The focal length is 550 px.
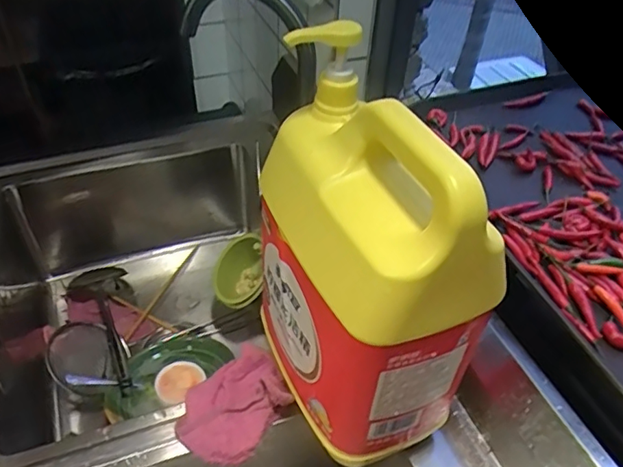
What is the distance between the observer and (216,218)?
1.071 meters

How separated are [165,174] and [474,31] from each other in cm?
69.2

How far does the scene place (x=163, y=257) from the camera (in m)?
1.060

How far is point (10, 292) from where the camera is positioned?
101.8cm

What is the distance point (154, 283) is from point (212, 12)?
24.16 inches

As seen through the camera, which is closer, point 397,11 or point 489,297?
point 489,297

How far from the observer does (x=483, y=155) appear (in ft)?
2.217

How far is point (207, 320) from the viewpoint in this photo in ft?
3.338

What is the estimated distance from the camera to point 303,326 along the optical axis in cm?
49.5

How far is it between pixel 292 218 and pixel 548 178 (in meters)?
0.355

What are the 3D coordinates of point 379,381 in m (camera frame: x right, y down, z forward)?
(0.054, 0.119, 0.440)

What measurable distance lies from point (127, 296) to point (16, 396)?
0.808 ft

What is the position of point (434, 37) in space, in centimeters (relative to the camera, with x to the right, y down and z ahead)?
(24.3, -38.8, 110.4)

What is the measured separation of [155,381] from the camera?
0.804m

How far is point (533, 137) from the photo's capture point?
706 mm

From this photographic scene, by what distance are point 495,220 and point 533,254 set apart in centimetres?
5.4

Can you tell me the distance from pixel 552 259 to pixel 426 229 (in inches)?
10.30

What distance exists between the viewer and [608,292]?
54.6 centimetres

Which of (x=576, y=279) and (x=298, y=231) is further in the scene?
(x=576, y=279)

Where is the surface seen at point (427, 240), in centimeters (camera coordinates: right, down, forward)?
(7.8, 0.4, 37.2)

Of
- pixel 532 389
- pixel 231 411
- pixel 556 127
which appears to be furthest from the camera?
pixel 556 127

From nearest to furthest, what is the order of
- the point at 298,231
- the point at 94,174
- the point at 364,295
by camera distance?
the point at 364,295
the point at 298,231
the point at 94,174

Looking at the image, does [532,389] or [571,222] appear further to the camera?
[571,222]
